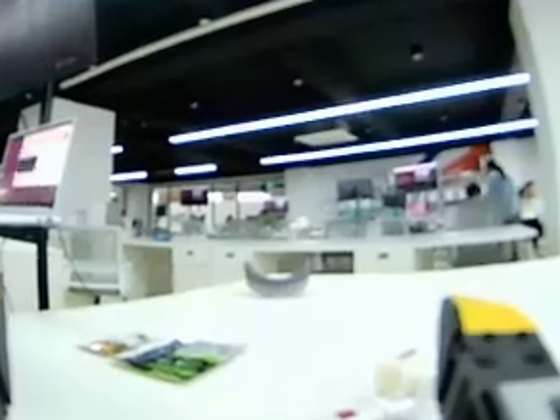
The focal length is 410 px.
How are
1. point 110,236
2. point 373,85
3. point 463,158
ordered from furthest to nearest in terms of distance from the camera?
point 463,158, point 373,85, point 110,236

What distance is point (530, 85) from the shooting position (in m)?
2.663

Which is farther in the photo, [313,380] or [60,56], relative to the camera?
[60,56]

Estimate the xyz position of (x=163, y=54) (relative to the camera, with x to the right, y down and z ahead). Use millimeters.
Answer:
(-1210, -1621, 3877)

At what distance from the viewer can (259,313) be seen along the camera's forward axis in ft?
2.475

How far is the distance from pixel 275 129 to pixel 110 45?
2443 millimetres

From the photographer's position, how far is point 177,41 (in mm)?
3464

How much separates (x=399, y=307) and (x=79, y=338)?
547mm

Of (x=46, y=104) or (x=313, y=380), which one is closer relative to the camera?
(x=313, y=380)

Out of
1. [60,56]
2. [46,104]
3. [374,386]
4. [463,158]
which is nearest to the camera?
[374,386]

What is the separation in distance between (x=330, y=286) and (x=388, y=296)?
0.717ft

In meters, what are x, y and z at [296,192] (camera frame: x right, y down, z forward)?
(0.230, -0.241, 5.700)

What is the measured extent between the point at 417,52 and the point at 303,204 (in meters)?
2.576

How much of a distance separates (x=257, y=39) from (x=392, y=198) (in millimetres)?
2932

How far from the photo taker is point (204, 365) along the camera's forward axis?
0.456 m

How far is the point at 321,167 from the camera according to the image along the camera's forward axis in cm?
566.7

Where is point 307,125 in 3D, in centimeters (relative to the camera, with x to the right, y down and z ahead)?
(38.5, -112.8, 535.6)

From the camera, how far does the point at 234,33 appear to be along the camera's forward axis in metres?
3.591

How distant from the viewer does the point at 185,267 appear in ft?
10.885

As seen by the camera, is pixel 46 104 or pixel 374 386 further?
pixel 46 104

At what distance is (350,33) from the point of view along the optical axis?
12.253 feet

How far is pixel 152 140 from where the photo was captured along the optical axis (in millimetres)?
5136

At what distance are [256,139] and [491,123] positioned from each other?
11.562 feet
